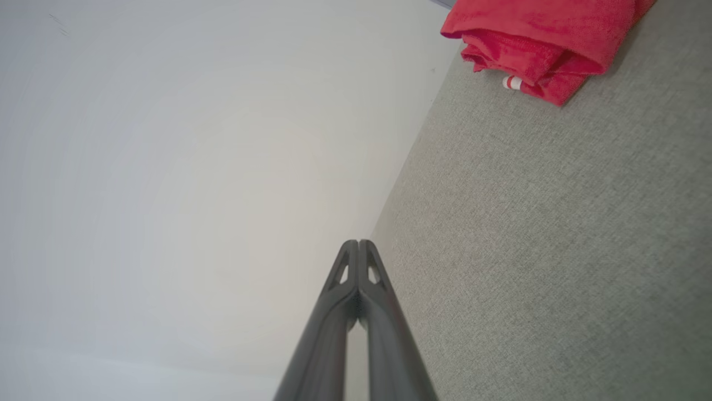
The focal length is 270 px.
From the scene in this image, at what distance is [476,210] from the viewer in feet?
0.698

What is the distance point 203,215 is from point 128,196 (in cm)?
15.2

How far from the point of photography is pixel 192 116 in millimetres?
520

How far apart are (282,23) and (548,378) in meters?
0.578

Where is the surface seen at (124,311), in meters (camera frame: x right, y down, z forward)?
(-0.607, 0.293, 0.696)

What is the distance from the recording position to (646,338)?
104 millimetres

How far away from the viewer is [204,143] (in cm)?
54.7

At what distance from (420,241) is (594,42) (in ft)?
0.666

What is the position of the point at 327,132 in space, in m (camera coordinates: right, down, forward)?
(-0.057, -0.140, 0.566)

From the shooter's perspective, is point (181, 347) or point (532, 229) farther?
point (181, 347)

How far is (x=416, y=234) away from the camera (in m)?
0.296

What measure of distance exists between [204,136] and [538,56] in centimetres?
56.2

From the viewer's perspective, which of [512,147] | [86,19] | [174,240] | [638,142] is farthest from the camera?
[174,240]

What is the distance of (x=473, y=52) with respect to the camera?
21.0 centimetres

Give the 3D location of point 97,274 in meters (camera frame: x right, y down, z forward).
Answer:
(-0.622, 0.181, 0.636)

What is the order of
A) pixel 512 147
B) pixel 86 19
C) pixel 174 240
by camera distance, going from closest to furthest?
pixel 512 147, pixel 86 19, pixel 174 240

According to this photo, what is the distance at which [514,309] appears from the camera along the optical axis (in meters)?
0.162

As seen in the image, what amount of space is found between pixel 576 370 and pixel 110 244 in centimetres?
81.2

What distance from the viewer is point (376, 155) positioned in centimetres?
61.8

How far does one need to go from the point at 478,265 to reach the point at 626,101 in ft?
0.416

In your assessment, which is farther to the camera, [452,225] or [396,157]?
[396,157]

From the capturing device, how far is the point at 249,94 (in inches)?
20.45

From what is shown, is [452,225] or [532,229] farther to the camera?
[452,225]
